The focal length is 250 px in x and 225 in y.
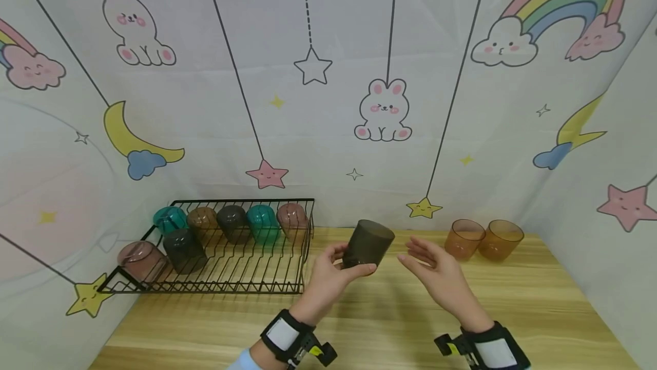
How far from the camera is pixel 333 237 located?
0.706 metres

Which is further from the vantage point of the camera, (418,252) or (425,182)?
(425,182)

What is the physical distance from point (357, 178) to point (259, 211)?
28.4cm

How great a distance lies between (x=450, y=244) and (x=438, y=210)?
0.334 feet

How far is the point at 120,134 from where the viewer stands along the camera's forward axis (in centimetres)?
54.8

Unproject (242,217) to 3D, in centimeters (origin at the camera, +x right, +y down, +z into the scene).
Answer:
(-23.1, 9.4, 64.5)

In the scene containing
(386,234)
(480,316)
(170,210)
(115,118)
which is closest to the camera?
(480,316)

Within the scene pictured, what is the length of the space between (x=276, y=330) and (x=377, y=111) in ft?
1.478

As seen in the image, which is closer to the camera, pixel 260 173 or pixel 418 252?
pixel 418 252

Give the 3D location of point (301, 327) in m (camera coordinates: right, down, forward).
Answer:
(-0.045, 0.233, 0.368)

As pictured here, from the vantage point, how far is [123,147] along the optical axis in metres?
0.560

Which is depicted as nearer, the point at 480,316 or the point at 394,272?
the point at 480,316

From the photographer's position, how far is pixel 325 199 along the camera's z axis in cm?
68.3

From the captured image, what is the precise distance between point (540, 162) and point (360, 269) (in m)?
0.479

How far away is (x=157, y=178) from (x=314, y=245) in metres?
0.449

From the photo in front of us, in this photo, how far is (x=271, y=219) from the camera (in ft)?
2.270

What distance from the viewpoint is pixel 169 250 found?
22.56 inches

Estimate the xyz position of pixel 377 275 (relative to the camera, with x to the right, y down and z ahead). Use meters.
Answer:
(0.114, 0.256, 0.642)

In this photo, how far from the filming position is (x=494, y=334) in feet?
1.125

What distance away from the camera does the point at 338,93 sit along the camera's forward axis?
489mm

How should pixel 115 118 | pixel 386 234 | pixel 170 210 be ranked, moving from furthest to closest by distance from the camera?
pixel 170 210
pixel 115 118
pixel 386 234

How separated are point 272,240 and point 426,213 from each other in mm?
416

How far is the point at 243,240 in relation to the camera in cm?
65.4
